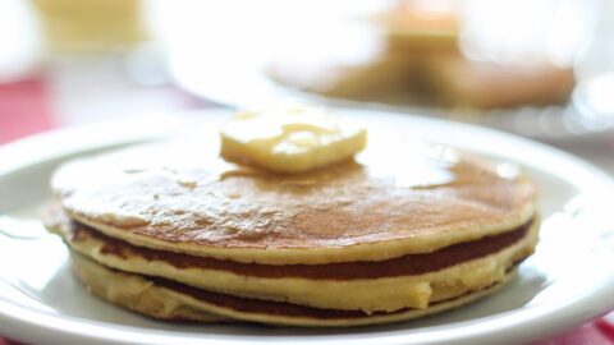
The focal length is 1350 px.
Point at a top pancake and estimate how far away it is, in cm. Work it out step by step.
Position in the image: (291, 205)
Endpoints: (56, 193), (532, 205)
Apparent size = √((532 − 56)² + (205 − 193)²) = 476 px
Real size ≈ 12.6 cm
Depth = focal length × real size ÷ apparent size = 1350 × 12.6 ÷ 476 = 35.7 cm
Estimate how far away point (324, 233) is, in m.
0.338
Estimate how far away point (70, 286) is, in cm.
36.6
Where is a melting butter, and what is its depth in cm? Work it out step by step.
Position in the image: (291, 138)
Endpoints: (221, 139), (366, 138)
Apparent size = √((366 − 221)² + (139 − 138)²) = 145 px
Real size ≈ 4.1 cm
Depth = focal length × real size ÷ apparent size = 1350 × 4.1 ÷ 145 = 38.2 cm
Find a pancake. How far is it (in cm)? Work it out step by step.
Position in the image: (294, 233)
Endpoints: (56, 229), (536, 233)
Apparent size = √((536 − 56)² + (233 − 229)²) = 480 px
Real size ≈ 12.4 cm
Depth = focal length × real size ÷ apparent size = 1350 × 12.4 ÷ 480 = 34.9 cm
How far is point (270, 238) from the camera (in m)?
0.337
